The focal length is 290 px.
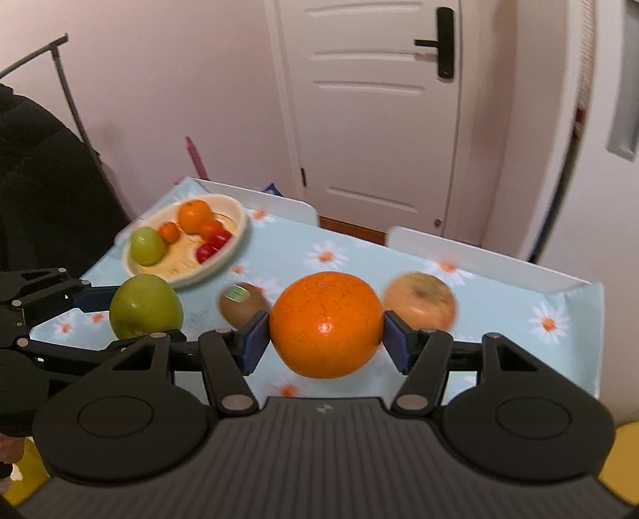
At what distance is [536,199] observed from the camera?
30.6cm

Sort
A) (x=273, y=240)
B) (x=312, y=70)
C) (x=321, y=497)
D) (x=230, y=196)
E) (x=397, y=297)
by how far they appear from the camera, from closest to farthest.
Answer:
(x=321, y=497) < (x=397, y=297) < (x=273, y=240) < (x=230, y=196) < (x=312, y=70)

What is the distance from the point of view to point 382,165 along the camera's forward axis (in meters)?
1.290

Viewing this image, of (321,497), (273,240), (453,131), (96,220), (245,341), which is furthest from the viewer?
(453,131)

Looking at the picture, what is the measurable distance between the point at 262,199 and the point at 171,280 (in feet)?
0.622

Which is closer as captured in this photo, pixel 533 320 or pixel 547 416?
pixel 547 416

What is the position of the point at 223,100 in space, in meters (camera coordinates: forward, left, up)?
(1.035, 0.399, 0.574)

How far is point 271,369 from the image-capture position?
0.881 feet

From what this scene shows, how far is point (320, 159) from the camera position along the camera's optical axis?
1445 millimetres

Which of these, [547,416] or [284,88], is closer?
[547,416]

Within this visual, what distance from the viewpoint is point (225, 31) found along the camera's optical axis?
0.897 m

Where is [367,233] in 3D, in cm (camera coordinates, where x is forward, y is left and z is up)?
(157.6, -23.4, 6.3)

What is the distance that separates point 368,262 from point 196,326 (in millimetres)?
220

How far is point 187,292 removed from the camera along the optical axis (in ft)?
1.169

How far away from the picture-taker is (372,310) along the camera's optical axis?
123 millimetres

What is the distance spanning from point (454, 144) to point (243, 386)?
1.200 m

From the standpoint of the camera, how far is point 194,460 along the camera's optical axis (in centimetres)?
3.8

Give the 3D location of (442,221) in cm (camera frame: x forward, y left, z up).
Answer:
(131.0, -55.4, 11.1)

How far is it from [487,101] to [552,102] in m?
0.773

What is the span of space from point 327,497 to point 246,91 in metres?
1.334

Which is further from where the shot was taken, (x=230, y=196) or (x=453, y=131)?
(x=453, y=131)

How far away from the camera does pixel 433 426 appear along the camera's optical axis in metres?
0.048

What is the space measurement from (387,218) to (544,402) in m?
1.465
